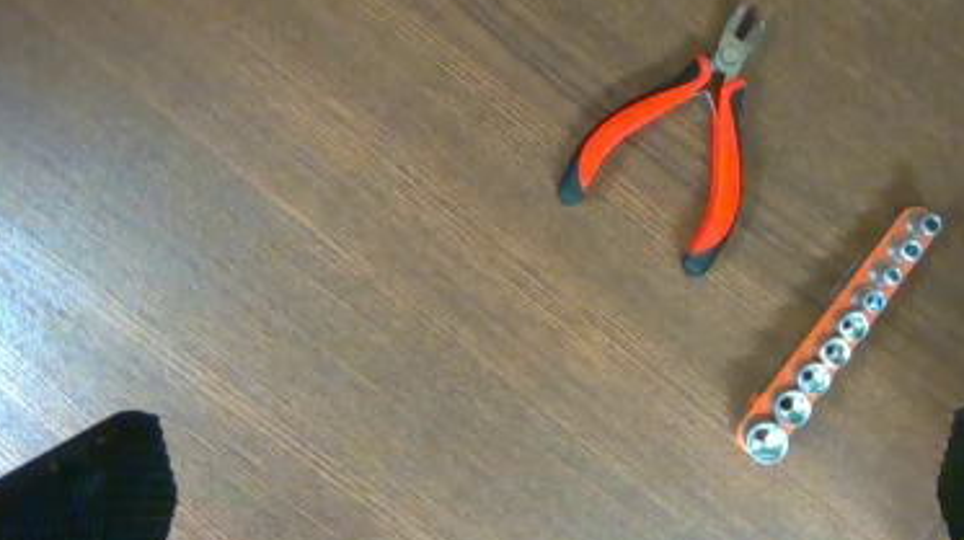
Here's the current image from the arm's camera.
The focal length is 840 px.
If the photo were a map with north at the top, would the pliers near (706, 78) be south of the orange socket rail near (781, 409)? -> no
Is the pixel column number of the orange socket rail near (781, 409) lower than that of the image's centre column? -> no
